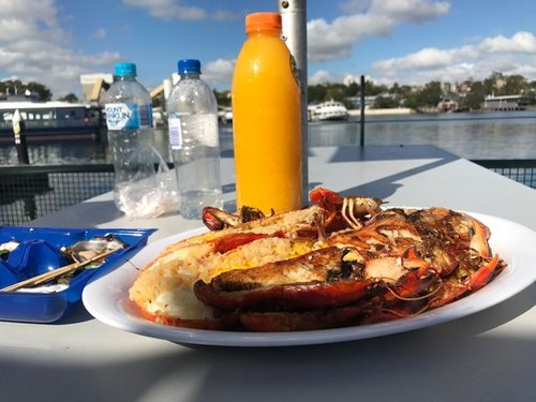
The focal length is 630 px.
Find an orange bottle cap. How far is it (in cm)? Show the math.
Pixel: (263, 21)
Opposite edges: (246, 23), (280, 19)
Size in the image = √((280 − 246)² + (23 − 19)²) = 34 px
True size ≈ 3.7 cm
Distance from the camera = focal length × true size ÷ size in the image = 630 × 3.7 ÷ 34 = 68.6 cm
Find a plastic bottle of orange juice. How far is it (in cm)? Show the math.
Pixel: (266, 120)
Opposite edges: (262, 13), (270, 210)
Size in the image = √((270 − 262)² + (210 − 13)²) = 197 px
True size ≈ 21.7 cm
Distance from the camera = focal length × true size ÷ size in the image = 630 × 21.7 ÷ 197 = 69.4 cm
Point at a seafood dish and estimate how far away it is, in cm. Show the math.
Pixel: (315, 266)
Opposite edges: (132, 285), (499, 256)
Size in the image = √((499 − 132)² + (285 − 256)²) = 368 px
True size ≈ 30.7 cm
Distance from the camera = focal length × true size ÷ size in the image = 630 × 30.7 ÷ 368 = 52.6 cm
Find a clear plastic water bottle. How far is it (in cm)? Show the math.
Pixel: (194, 140)
Opposite edges: (188, 59), (199, 217)
Size in the image = √((199 − 188)² + (217 − 59)²) = 158 px
True size ≈ 22.1 cm
Distance from the camera = focal length × true size ÷ size in the image = 630 × 22.1 ÷ 158 = 88.1 cm
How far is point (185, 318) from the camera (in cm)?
50.1
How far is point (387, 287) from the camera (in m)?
0.497
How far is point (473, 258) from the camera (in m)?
0.554
